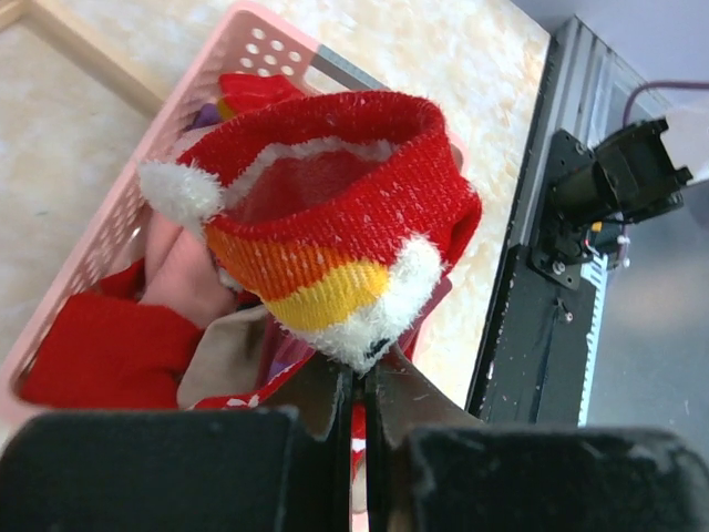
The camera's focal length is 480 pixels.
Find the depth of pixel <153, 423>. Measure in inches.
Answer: Estimated at 1.3 inches.
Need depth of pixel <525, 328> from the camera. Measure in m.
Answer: Its depth is about 0.474 metres.
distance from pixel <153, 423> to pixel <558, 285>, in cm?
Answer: ~52.9 centimetres
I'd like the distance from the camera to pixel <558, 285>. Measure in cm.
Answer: The depth is 50.8 centimetres.
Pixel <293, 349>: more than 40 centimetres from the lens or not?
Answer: no
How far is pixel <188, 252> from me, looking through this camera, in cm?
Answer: Maybe 28.7 centimetres.
